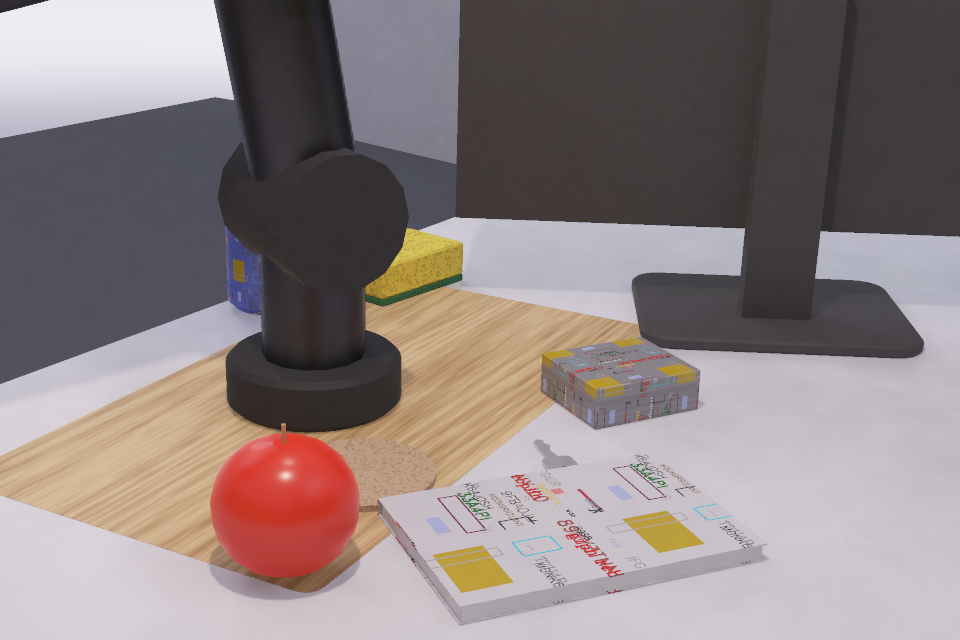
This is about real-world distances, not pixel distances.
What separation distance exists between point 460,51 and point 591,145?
12.7cm

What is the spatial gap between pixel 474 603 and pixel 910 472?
32.8 cm

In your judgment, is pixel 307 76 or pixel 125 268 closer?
pixel 307 76

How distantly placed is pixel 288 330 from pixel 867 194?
487mm

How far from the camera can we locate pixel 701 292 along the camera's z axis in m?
1.130

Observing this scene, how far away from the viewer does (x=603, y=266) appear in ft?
4.026

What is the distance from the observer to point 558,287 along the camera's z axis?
45.86 inches

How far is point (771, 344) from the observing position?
102.0 centimetres

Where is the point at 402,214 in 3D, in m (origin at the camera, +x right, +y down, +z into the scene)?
(-0.050, -0.068, 0.853)

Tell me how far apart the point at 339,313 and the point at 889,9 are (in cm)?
48.7

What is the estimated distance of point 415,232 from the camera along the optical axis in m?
1.189

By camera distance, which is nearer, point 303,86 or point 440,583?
point 440,583

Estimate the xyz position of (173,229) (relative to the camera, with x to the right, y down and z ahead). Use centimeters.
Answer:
(-108.6, -32.1, 471.5)

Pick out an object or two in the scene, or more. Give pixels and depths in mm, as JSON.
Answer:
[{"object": "box", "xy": [619, 382], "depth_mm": 881}, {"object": "book", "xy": [564, 535], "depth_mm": 722}]

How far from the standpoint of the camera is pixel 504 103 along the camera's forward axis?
3.444 ft

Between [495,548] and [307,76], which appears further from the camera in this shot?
[307,76]

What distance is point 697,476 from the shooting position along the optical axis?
81.9cm

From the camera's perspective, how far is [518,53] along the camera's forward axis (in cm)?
103.6
